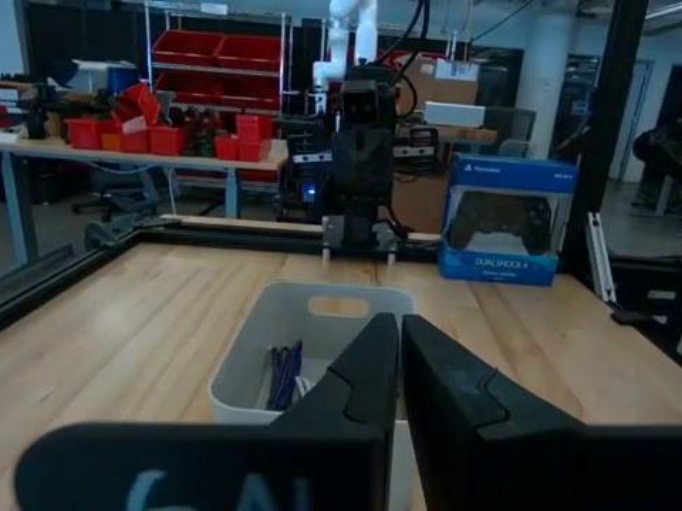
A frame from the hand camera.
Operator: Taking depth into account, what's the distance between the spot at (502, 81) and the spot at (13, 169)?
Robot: about 4.26 m
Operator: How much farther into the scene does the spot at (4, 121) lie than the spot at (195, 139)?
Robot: about 0.39 m
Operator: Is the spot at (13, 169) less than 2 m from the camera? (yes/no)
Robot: no
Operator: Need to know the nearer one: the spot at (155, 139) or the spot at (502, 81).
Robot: the spot at (155, 139)
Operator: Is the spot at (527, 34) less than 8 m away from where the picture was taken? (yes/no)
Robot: yes
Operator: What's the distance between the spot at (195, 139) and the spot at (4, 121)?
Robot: about 1.35 m
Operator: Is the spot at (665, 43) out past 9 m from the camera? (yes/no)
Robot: no
